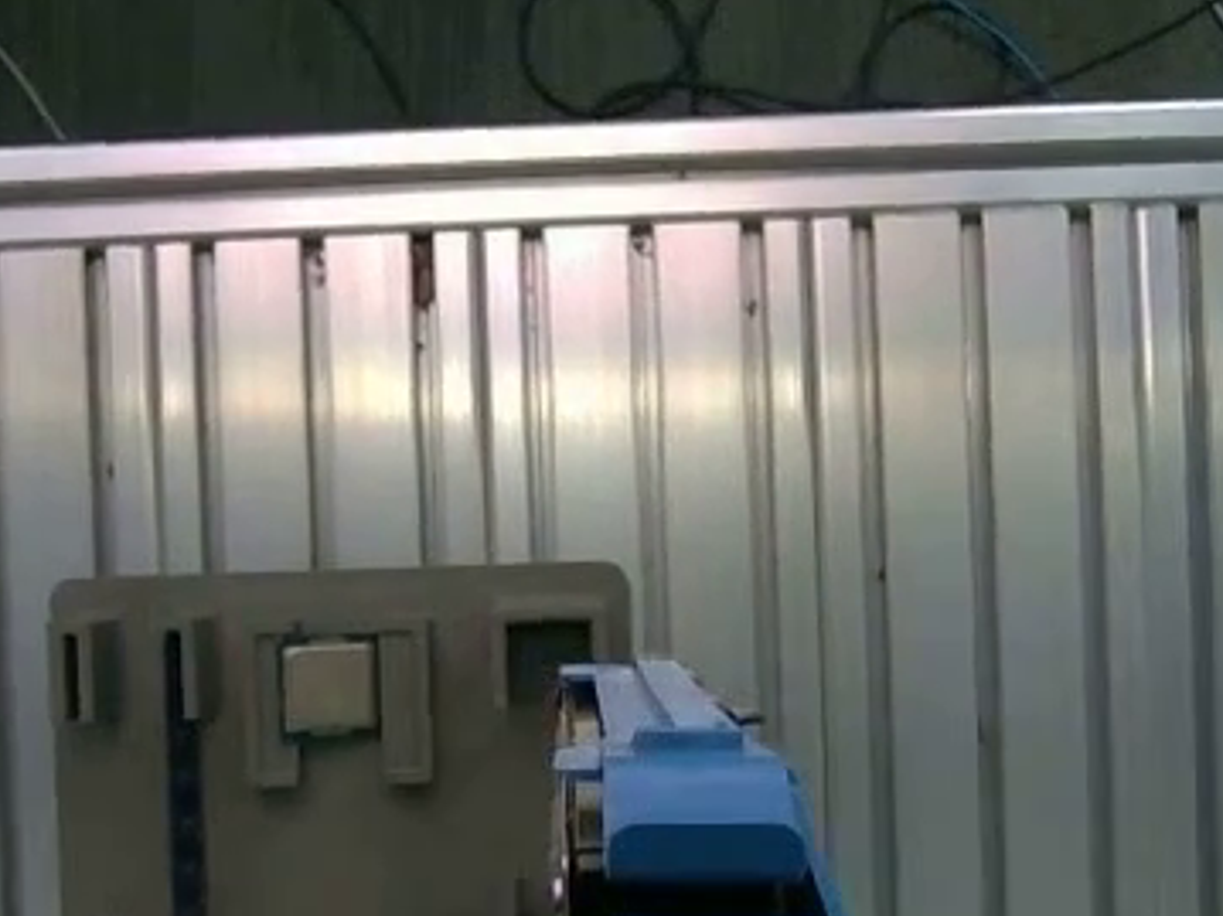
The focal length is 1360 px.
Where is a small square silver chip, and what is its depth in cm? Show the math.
Position in the image: (328, 692)
Edges: (328, 641), (328, 737)
Apparent size = 737 - 641 = 96 px
True size ≈ 3.4 cm
Distance from the camera = focal length · true size / apparent size = 1360 · 3.4 / 96 = 48.2 cm
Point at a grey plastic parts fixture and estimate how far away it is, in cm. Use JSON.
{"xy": [308, 897], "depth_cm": 48.4}
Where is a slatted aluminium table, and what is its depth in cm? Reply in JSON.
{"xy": [1142, 590], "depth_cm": 49.2}
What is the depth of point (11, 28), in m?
1.341
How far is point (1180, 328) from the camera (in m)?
0.493
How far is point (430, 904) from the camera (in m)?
0.484
